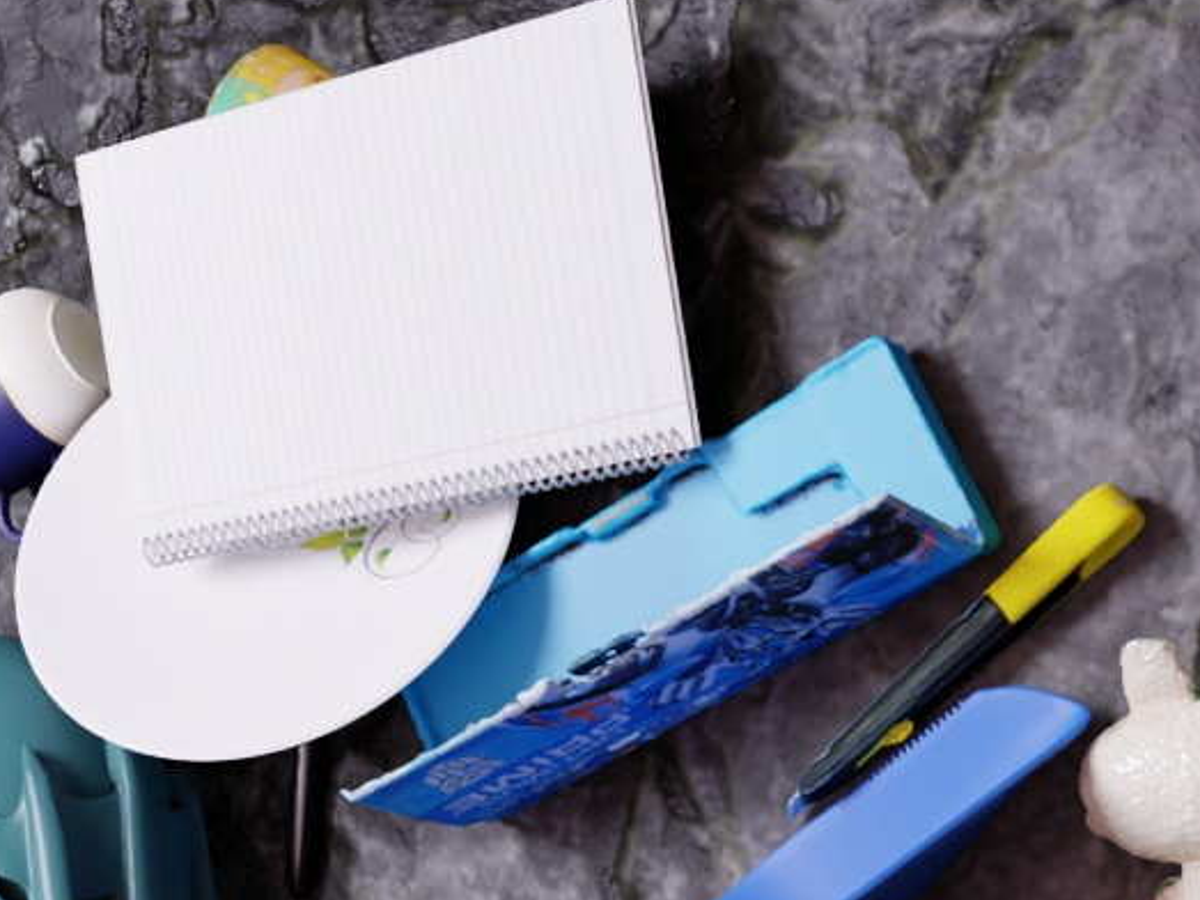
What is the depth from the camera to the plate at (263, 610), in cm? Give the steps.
Opposite edges: (22, 524), (457, 636)
Physical span across the line of sight ≈ 19.3 cm
Apparent span = √((457 − 22)² + (636 − 524)²) = 449 px
Focal length ≈ 2110 px
Depth = focal length × physical span ÷ apparent span = 2110 × 19.3 ÷ 449 = 90.7 cm
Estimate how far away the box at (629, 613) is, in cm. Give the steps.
Opposite edges: (343, 796), (945, 434)
Physical span across the line of sight ≈ 26.6 cm
Apparent span = √((945 − 343)² + (796 − 434)²) = 702 px
Depth = focal length × physical span ÷ apparent span = 2110 × 26.6 ÷ 702 = 80.0 cm
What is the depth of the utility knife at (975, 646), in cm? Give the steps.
Opposite edges: (789, 808), (1130, 497)
Physical span across the line of sight ≈ 16.9 cm
Apparent span = √((1130 − 789)² + (808 − 497)²) = 462 px
Depth = focal length × physical span ÷ apparent span = 2110 × 16.9 ÷ 462 = 77.2 cm
